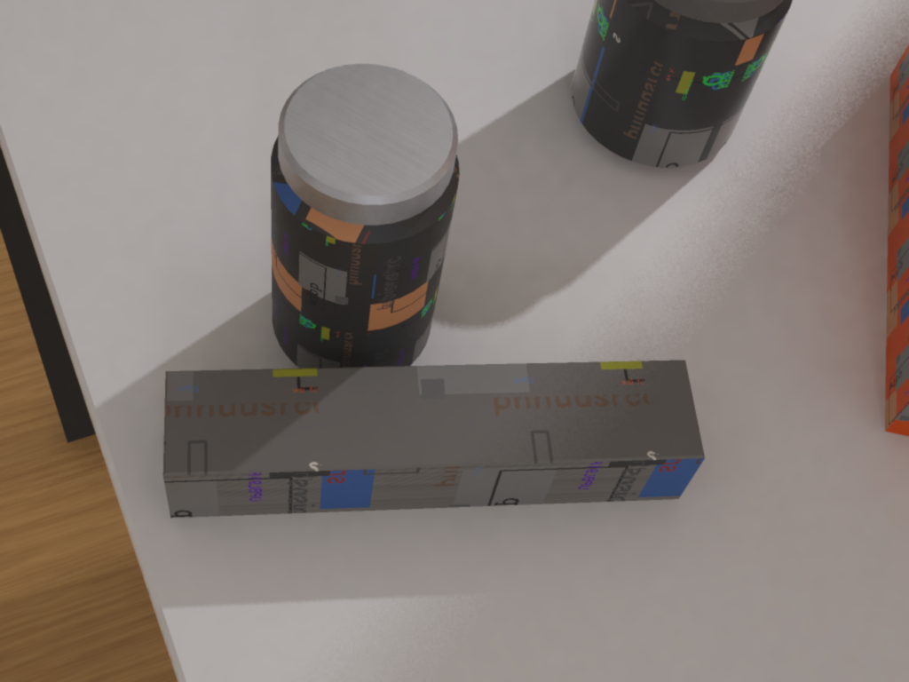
How far does the jar at column 360, row 216 sit from the box at column 427, row 437?
=> Roughly 9.1 centimetres
How far does the surface at column 36, row 523 sit from the surface at column 892, row 424?
=> Roughly 97.7 centimetres
How far does the surface at column 34, row 233 sit from the surface at column 87, row 218?
=> Roughly 2.2 centimetres
